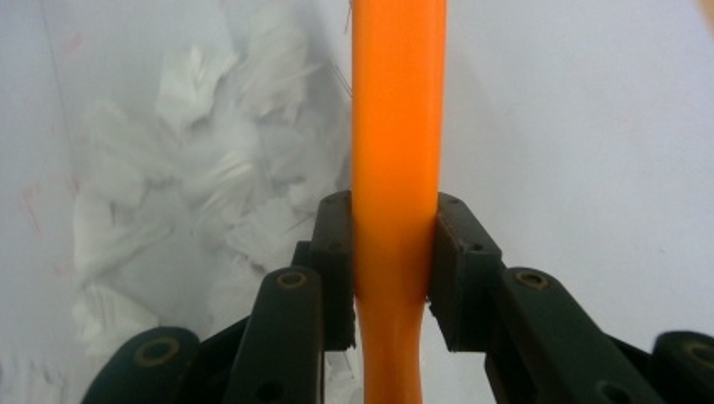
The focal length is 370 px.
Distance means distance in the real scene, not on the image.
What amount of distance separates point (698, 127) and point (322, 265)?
0.877 ft

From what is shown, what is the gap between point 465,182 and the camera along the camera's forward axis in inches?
7.75

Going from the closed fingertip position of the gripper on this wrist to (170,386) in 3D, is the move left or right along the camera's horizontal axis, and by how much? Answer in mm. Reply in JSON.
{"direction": "left", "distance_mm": 35}

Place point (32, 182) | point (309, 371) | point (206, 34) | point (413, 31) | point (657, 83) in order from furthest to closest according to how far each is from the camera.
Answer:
point (657, 83)
point (206, 34)
point (32, 182)
point (413, 31)
point (309, 371)

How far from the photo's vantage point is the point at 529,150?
20.4cm

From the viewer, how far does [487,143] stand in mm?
202

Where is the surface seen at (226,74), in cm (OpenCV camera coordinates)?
(-6.9, -6.7, 19.3)

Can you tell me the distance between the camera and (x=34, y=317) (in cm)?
16.1

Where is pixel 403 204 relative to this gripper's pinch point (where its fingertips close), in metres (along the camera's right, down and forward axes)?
(0.003, -0.006, -0.024)

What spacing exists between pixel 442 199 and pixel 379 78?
1.62 inches

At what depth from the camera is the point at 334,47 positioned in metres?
0.204

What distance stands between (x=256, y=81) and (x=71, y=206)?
0.107 metres

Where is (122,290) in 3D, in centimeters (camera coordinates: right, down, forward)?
(-10.8, 4.1, 16.7)

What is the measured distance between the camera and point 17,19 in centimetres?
18.7

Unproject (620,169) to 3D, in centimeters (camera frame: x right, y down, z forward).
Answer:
(15.3, -1.9, 21.1)

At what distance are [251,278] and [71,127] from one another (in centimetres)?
11.6

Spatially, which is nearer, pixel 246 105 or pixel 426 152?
pixel 426 152

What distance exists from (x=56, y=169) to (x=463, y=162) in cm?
20.4

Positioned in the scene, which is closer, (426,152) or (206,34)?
(426,152)

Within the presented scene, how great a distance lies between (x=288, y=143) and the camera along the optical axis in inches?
7.50

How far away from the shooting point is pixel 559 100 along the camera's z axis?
8.39 inches

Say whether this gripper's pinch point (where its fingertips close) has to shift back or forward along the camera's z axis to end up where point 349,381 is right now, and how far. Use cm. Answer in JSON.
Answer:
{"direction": "forward", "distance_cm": 6.0}

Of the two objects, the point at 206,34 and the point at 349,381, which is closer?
the point at 349,381

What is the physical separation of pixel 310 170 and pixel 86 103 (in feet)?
0.381

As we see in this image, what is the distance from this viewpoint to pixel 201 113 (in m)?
0.187

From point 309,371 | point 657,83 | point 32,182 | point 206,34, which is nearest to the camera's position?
point 309,371

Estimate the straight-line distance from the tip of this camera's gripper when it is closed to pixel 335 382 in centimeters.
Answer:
10.0
